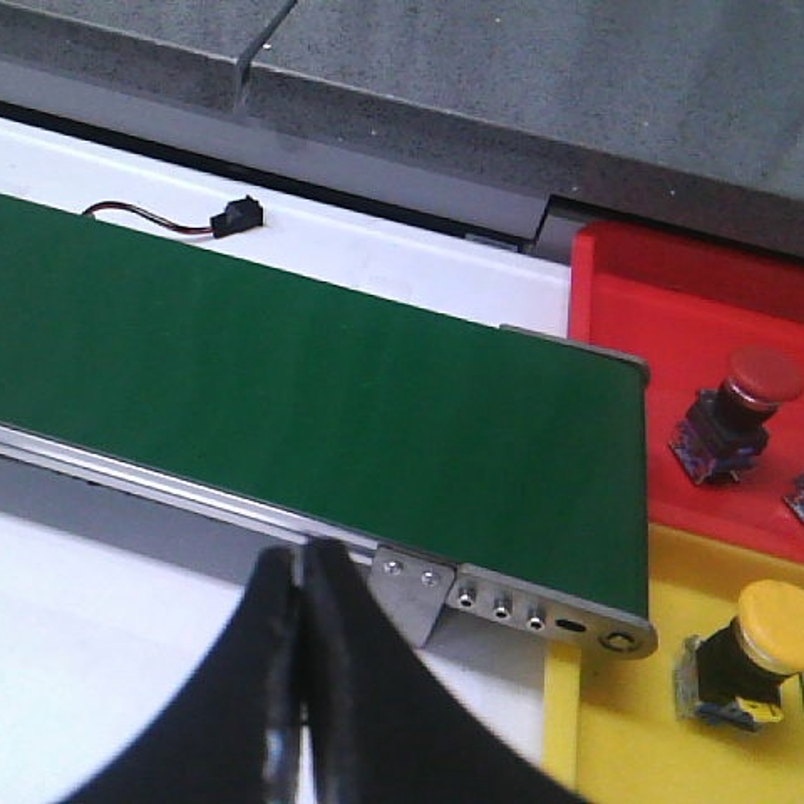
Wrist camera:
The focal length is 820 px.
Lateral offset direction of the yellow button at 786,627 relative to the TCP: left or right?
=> right
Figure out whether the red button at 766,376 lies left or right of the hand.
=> right
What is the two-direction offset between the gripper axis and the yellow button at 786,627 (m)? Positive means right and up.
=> (0.188, -0.132)
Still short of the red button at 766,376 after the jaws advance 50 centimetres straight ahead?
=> No.
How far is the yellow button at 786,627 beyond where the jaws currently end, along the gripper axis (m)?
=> 0.174
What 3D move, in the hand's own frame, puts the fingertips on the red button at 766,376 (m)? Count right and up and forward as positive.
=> (0.231, -0.072, 0.296)
